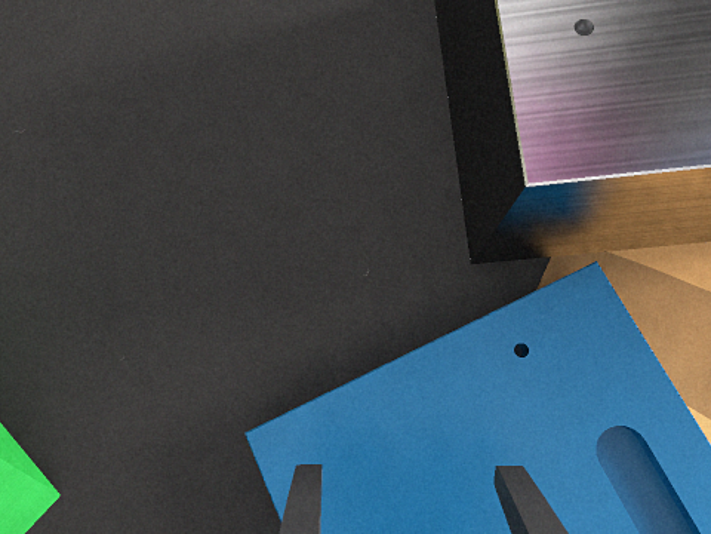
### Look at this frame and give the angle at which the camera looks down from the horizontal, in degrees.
77°

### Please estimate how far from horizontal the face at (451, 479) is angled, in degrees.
0°

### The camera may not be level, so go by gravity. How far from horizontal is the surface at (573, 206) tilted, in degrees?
90°

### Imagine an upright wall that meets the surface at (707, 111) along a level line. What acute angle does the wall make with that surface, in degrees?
90°

